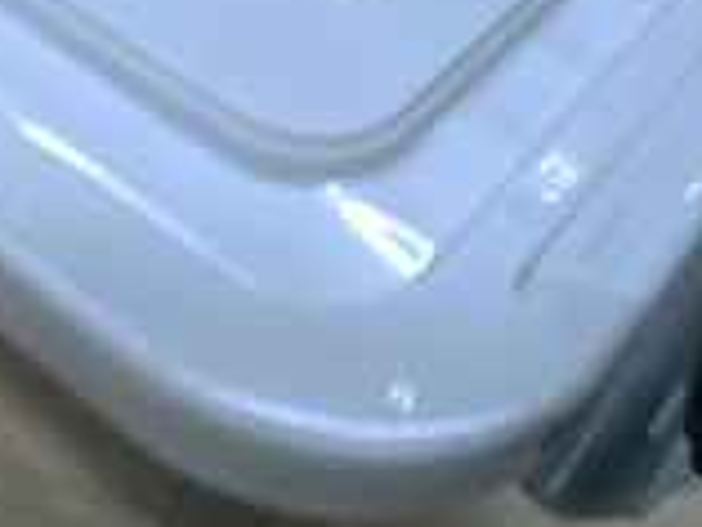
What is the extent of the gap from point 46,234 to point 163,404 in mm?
26

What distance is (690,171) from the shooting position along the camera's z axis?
0.470ft

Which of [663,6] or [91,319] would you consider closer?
[91,319]

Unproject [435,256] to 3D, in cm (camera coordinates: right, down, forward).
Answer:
(1.0, -0.1, 12.9)

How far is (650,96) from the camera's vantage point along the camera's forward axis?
151 mm

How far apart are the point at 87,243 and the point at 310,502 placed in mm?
41

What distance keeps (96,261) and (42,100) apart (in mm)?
28

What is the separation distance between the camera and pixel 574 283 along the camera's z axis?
0.129 meters

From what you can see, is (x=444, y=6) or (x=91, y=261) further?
(x=444, y=6)

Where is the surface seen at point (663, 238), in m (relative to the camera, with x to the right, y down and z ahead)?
(0.040, -0.003, 0.136)

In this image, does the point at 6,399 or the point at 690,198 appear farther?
the point at 6,399

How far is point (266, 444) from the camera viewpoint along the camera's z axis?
0.111m

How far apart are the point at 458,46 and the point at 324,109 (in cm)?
2.5

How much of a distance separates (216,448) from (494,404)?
3.3cm

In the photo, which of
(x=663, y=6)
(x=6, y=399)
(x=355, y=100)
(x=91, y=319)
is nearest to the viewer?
(x=91, y=319)

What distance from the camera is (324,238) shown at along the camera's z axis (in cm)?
12.8

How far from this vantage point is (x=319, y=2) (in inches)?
5.77

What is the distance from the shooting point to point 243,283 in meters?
0.121

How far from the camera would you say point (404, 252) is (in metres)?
0.129

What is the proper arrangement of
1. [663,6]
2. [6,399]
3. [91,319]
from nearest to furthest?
[91,319]
[663,6]
[6,399]

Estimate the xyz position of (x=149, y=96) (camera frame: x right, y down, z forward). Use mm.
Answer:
(-28, -24, 133)

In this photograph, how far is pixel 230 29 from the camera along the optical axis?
14.0 cm
